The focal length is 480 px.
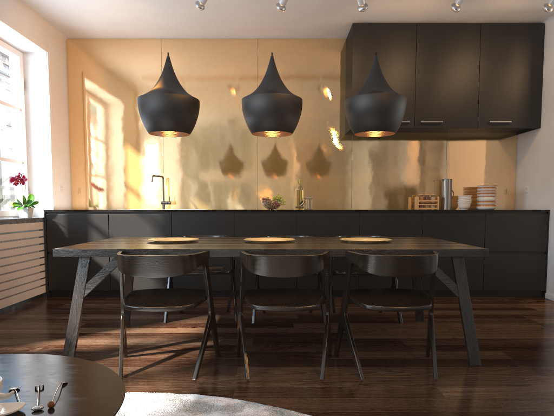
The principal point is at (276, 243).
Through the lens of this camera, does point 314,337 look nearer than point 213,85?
Yes

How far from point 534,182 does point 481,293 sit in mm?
1329

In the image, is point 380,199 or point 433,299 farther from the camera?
point 380,199

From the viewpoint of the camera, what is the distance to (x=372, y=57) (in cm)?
489

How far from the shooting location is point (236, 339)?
3.33m

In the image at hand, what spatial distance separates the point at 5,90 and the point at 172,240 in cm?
5250

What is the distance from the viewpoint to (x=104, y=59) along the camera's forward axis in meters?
5.35

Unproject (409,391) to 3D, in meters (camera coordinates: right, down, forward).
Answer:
(0.66, 0.74, 2.38)

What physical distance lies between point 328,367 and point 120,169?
147 inches

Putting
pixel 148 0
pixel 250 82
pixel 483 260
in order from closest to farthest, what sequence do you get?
pixel 148 0 < pixel 483 260 < pixel 250 82

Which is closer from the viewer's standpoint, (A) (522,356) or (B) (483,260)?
(A) (522,356)

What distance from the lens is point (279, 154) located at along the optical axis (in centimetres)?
543

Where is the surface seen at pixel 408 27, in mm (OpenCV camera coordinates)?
(1340, -2196, 4866)

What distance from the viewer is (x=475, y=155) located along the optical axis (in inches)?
214

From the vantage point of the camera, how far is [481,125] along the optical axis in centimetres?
494

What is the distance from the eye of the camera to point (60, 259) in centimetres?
482

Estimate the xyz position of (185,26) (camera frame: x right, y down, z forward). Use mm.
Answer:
(-956, -2262, 4987)

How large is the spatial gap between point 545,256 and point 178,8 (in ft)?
14.2

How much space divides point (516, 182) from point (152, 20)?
431 centimetres

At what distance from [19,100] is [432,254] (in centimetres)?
1395

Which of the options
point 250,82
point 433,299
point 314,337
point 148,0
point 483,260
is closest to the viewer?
point 433,299

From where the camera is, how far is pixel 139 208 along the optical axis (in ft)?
18.0

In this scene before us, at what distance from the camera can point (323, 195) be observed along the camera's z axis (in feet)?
17.9
